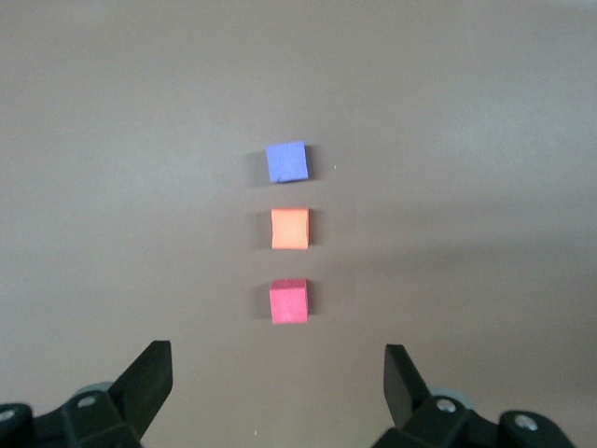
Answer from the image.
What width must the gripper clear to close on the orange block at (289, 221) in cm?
5.8cm
